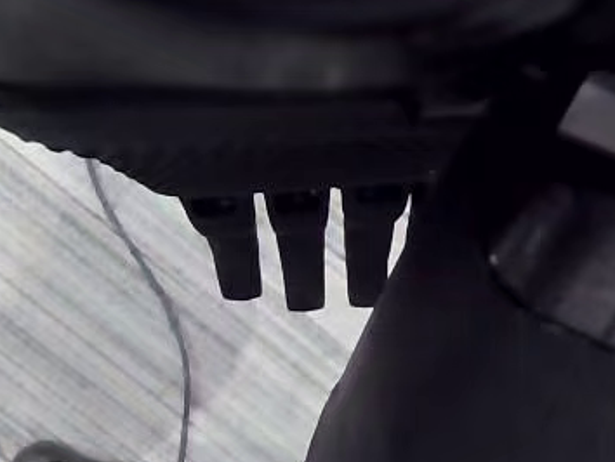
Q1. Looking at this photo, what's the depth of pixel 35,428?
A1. 58.6 cm

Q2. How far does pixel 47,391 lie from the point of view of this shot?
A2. 59.9 cm

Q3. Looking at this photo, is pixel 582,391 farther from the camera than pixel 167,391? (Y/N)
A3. N

